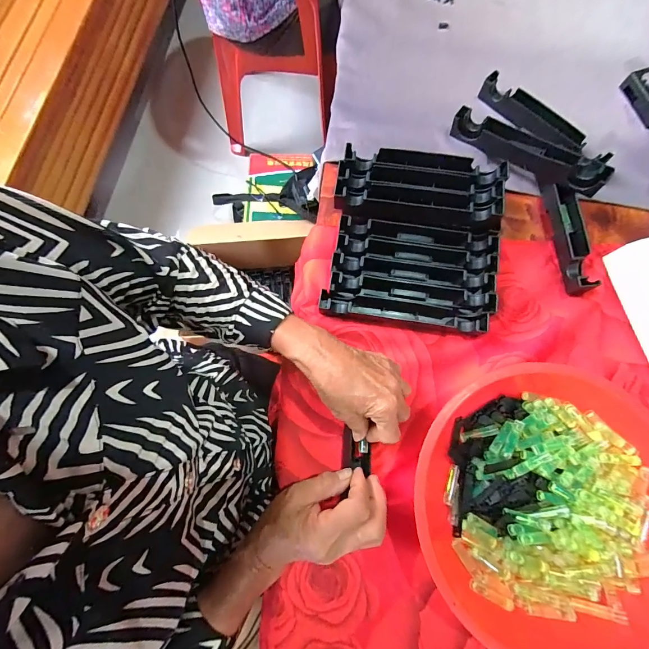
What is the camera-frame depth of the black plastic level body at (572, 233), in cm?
42.0
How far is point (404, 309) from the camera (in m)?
0.383
